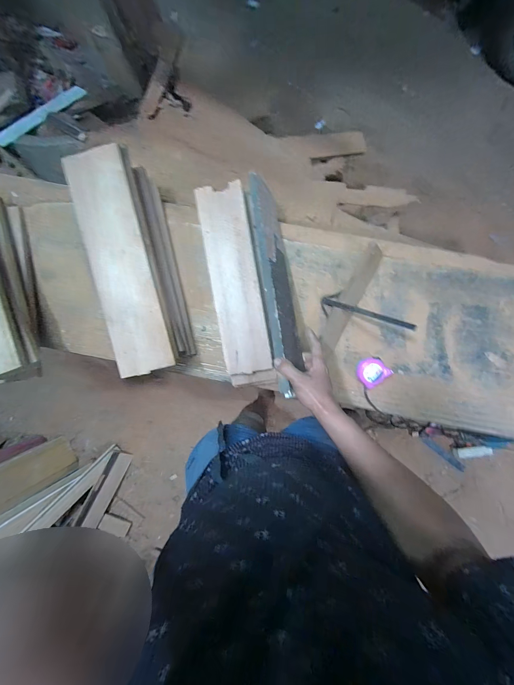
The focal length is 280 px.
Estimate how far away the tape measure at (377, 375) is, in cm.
68.7
